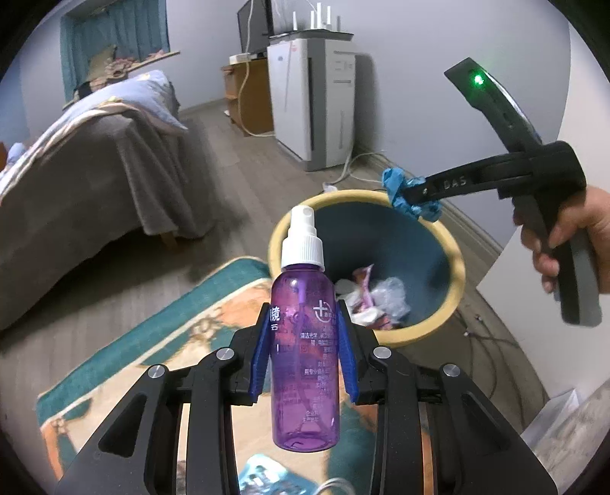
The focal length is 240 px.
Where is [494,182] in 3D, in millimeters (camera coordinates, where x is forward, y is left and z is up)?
(104, -115, 42)

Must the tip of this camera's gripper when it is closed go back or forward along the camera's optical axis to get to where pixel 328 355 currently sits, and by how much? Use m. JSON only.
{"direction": "back", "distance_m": 0.039}

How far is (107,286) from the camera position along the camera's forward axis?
0.565 meters

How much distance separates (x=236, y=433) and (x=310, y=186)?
32.57 inches

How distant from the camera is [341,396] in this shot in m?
0.190

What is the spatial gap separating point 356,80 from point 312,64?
0.264 m

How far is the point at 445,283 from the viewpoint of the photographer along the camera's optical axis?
0.273 m

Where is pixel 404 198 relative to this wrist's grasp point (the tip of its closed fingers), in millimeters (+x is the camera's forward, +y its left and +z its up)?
(91, -102, 89)

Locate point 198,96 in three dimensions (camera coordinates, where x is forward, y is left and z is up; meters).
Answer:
(2.205, 1.311, 1.906)

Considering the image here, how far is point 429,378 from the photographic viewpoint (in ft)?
0.209

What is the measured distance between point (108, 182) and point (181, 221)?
9.81 inches

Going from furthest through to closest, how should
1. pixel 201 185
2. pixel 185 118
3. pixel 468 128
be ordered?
pixel 185 118
pixel 201 185
pixel 468 128

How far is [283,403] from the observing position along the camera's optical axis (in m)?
0.082

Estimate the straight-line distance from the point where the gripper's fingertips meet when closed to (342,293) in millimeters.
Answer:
348

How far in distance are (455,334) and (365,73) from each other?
96.5 cm

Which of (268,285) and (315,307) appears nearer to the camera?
(315,307)

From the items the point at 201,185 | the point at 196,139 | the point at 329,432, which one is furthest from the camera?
the point at 196,139

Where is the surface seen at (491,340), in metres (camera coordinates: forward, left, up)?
(0.418, -0.463, -0.224)

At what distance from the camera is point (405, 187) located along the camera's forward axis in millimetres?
218

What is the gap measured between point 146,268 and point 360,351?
29.59 inches

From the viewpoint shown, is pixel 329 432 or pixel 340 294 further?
pixel 340 294

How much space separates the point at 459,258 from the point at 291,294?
0.269 meters

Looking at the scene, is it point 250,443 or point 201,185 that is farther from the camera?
point 201,185

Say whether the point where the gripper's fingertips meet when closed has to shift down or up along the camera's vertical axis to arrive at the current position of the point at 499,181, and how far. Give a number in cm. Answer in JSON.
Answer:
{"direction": "up", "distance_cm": 7.7}

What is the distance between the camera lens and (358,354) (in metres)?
0.076

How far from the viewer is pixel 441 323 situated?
0.686ft

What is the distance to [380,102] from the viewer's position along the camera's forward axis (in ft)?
2.460
